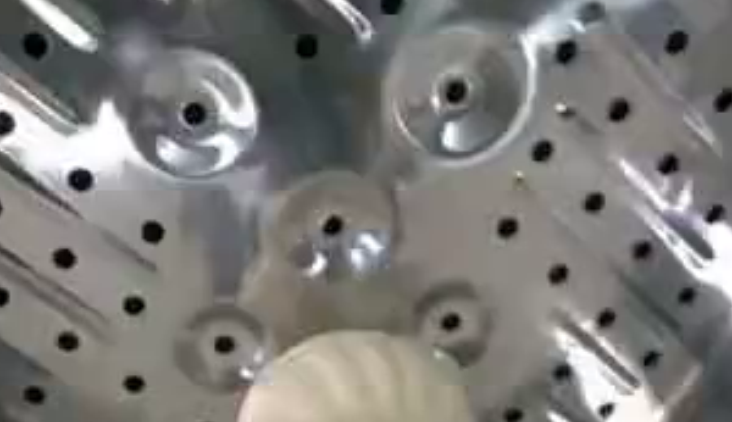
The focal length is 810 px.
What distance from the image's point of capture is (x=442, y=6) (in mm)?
226

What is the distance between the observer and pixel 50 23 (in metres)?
0.213

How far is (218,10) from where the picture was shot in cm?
21.8

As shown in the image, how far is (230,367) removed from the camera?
0.829ft

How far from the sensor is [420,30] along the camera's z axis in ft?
0.743

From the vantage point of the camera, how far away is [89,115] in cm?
22.2

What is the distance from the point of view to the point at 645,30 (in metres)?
0.233

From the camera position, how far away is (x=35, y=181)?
0.226 metres
